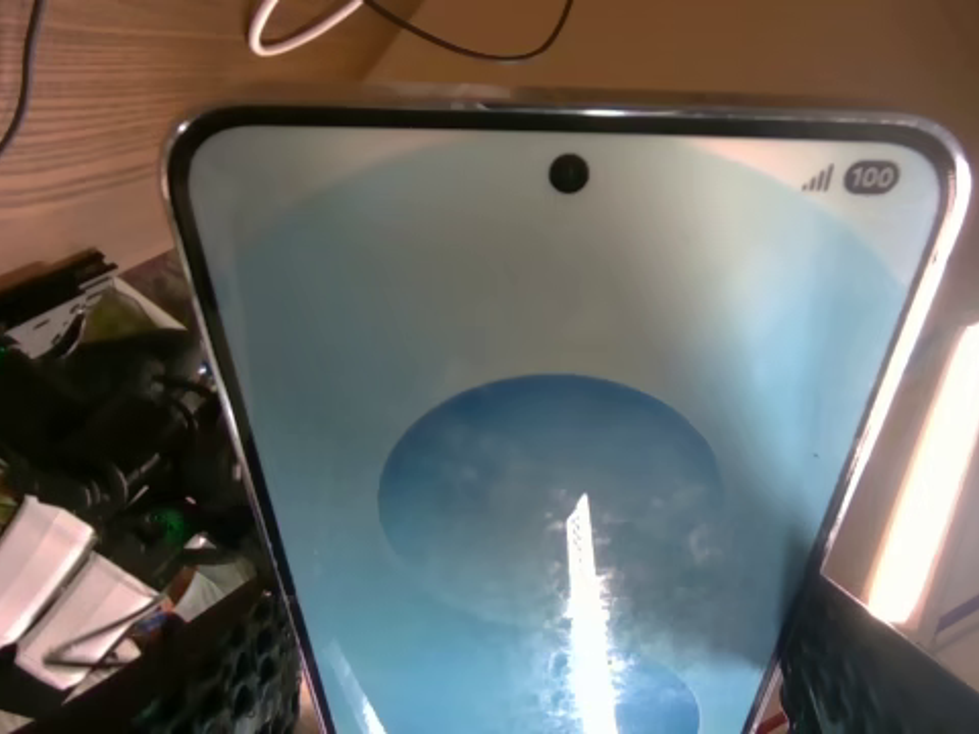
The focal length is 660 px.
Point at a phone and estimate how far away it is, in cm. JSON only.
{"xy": [563, 312], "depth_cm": 6.9}
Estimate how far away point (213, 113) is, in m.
0.06
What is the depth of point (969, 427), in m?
1.65
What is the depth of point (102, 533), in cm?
43.1
